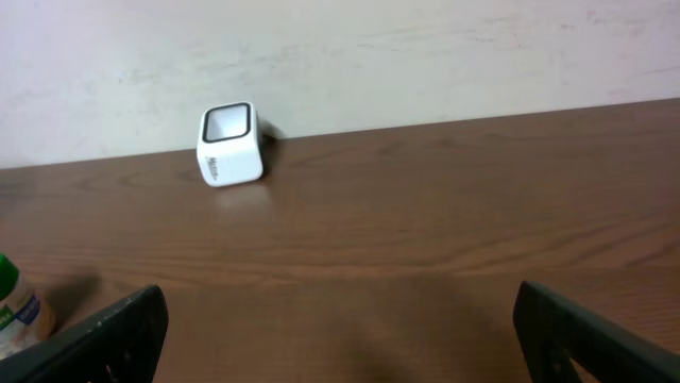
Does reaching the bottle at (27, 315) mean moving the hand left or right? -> Left
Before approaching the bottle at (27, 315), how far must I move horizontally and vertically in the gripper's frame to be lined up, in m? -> 0.279 m to the left, then 0.158 m down
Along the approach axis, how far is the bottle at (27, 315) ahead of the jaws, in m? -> 0.158 m
